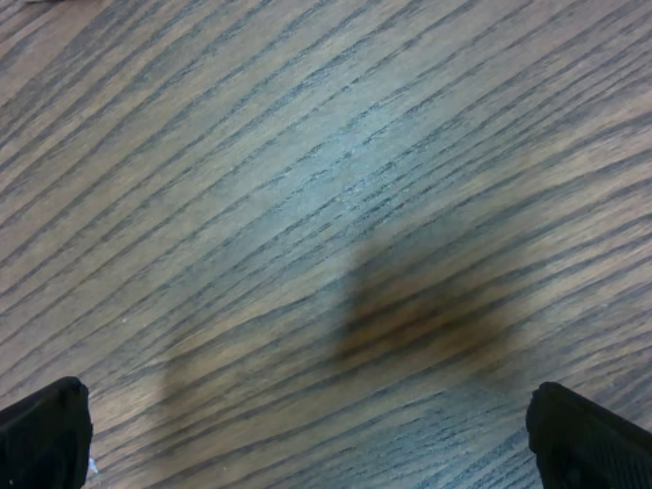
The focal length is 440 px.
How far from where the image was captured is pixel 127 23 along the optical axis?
14.6 cm

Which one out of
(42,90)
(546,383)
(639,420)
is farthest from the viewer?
(42,90)

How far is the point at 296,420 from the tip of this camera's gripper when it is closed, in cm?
4.9

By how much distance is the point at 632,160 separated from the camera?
12.9 centimetres

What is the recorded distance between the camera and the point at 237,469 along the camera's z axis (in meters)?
0.141

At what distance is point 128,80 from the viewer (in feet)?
0.479

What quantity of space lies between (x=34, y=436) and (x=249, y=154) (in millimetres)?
95

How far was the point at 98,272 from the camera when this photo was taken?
14.6 cm

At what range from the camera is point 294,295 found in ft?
0.457

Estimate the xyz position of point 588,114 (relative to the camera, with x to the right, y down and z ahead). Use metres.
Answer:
(0.077, -0.038, 0.130)

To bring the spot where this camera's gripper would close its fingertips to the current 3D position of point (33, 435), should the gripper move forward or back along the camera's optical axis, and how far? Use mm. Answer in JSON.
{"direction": "back", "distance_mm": 22}

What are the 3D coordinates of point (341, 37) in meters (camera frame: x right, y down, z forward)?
(0.005, -0.065, 0.138)

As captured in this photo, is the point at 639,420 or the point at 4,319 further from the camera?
the point at 4,319

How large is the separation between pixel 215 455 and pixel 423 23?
0.497 feet

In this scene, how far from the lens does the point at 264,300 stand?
0.140 m

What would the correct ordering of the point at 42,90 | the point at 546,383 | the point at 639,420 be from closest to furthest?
the point at 546,383
the point at 639,420
the point at 42,90

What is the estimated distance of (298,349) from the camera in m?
0.139

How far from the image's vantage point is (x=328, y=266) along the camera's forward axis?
13.8cm

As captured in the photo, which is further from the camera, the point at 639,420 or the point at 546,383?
the point at 639,420

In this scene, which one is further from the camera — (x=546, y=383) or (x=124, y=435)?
(x=124, y=435)

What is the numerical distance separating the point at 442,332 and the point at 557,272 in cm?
3.8

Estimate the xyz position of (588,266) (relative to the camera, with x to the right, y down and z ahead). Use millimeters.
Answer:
(77, 7, 130)

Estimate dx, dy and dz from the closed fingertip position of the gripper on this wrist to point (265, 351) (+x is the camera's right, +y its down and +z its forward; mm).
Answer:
(-18, -1, 45)

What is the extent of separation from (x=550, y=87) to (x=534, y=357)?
0.081m

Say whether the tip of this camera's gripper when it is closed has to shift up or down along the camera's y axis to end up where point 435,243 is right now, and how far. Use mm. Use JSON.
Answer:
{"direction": "up", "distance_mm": 35}

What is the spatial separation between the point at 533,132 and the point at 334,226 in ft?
0.215
